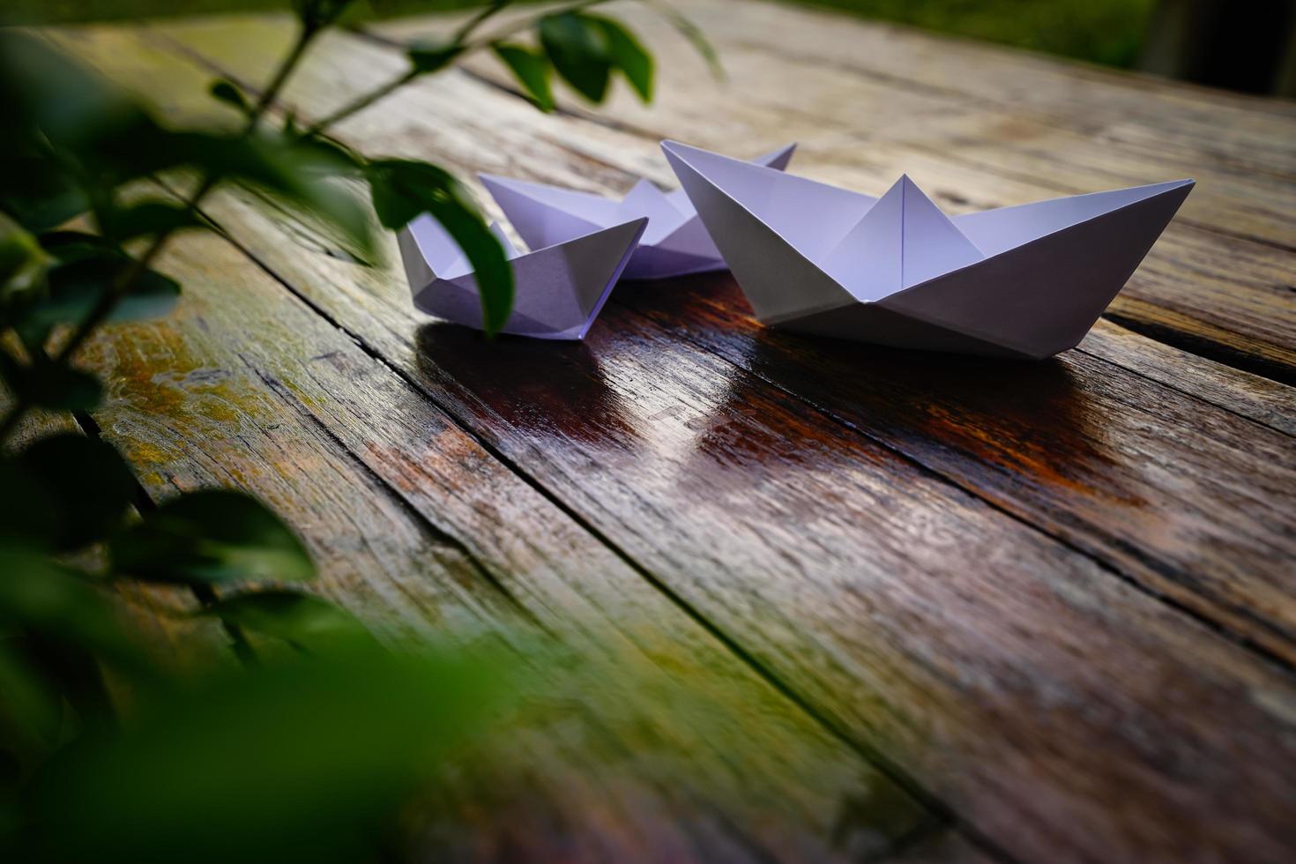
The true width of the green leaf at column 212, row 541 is 1.8 centimetres.
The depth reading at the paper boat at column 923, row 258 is 48.2 centimetres.
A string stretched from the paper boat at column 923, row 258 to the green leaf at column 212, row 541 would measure 26.5 centimetres.
